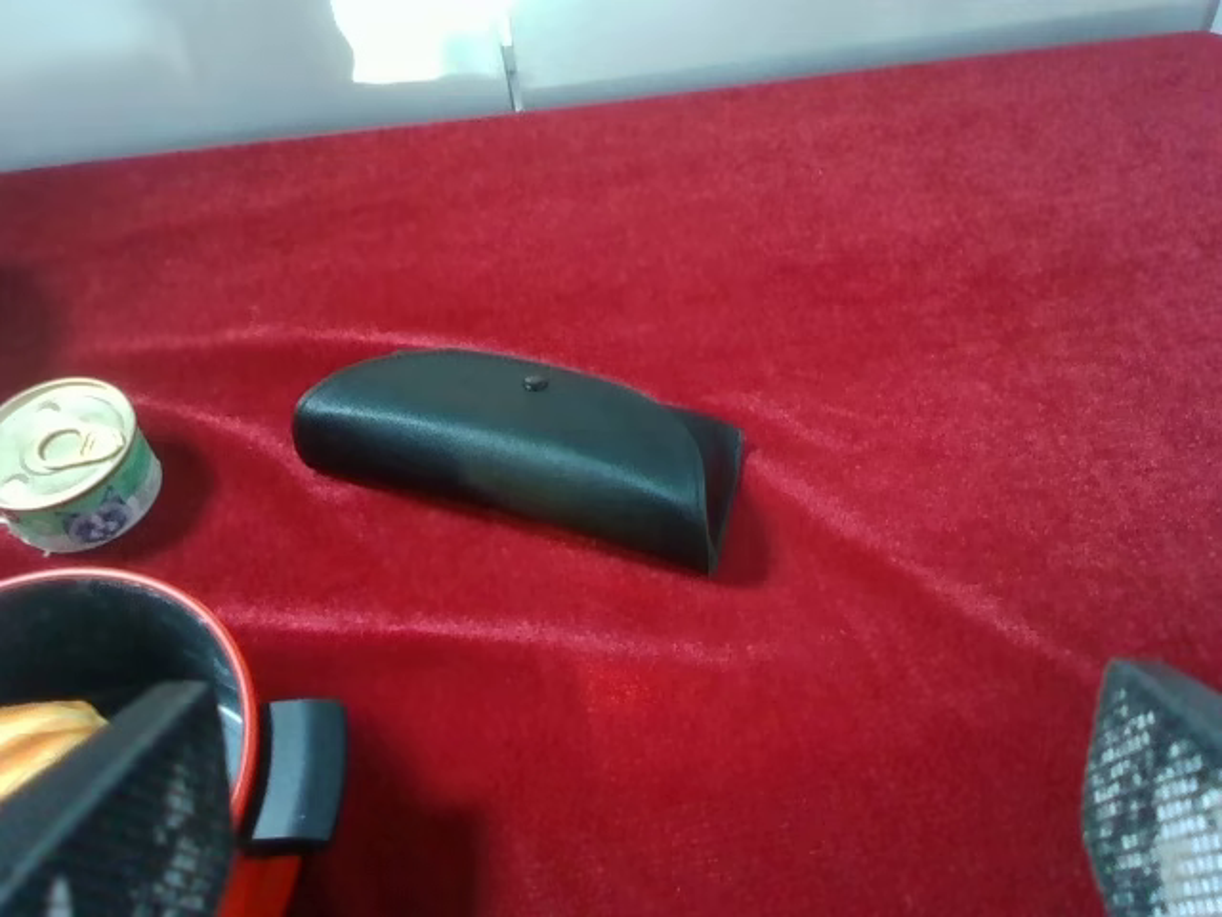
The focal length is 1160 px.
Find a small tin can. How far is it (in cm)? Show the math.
Location: (79, 463)
Edges: (81, 379), (81, 549)
Span in the image = 549 - 379 = 170 px
Actual span: about 7.1 cm
Depth = focal length * actual span / span in the image = 1160 * 7.1 / 170 = 48.4 cm
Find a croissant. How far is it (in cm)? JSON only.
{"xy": [41, 734], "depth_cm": 33.9}
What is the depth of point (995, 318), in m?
0.52
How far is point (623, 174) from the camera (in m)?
0.60
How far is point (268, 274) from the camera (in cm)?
56.8
